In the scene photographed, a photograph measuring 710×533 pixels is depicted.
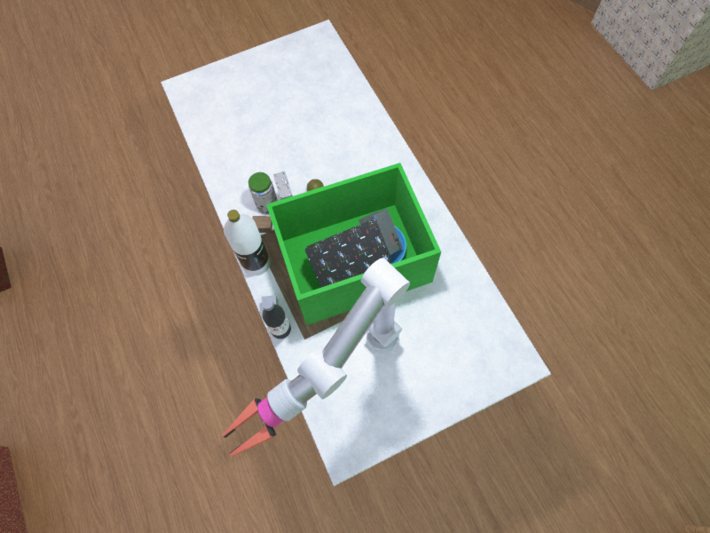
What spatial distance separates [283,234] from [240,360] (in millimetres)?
892

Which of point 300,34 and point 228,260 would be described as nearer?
point 300,34

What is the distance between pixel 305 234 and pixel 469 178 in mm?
1257

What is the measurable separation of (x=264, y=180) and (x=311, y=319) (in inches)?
17.27

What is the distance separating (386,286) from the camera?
1116 millimetres

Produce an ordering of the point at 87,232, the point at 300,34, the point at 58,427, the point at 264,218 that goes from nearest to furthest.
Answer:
the point at 264,218, the point at 300,34, the point at 58,427, the point at 87,232

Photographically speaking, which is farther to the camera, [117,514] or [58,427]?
[58,427]

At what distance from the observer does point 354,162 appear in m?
1.81

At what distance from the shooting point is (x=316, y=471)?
2.16 meters

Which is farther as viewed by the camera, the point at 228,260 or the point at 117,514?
the point at 228,260

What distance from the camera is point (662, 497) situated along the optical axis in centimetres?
208.9

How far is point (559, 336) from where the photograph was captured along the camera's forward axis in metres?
2.35

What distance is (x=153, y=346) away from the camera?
237.8cm

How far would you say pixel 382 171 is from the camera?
153.3cm

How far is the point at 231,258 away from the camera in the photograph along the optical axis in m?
2.53

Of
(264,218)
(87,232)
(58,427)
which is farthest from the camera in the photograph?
(87,232)

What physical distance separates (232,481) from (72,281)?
1201 millimetres

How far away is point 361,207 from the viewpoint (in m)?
1.68

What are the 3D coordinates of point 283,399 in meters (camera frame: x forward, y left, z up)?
(1.100, 0.146, -0.271)

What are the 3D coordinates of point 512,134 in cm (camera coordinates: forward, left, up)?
(277.1, -81.0, 67.8)

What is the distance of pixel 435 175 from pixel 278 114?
40.95 inches

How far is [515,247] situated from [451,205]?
362mm

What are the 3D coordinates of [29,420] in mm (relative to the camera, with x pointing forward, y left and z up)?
(2264, 1367, -647)
